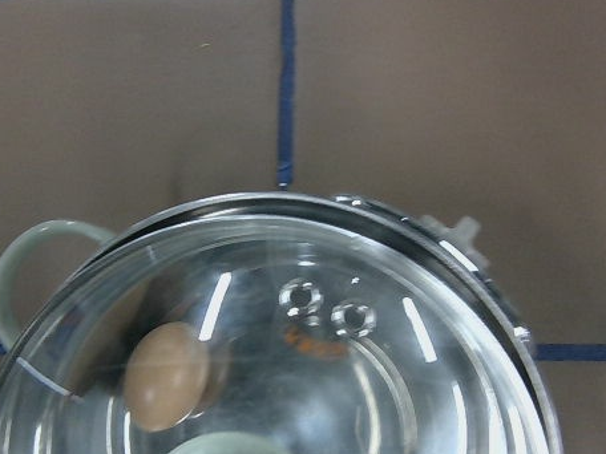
In a mirrored, selfie-style preview of this shot, which way from the lid is the egg at (x=166, y=376): right or left? Answer: Right
Going straight to the lid from the egg at (x=166, y=376), does the wrist move toward the image's left or right side? Answer: Right
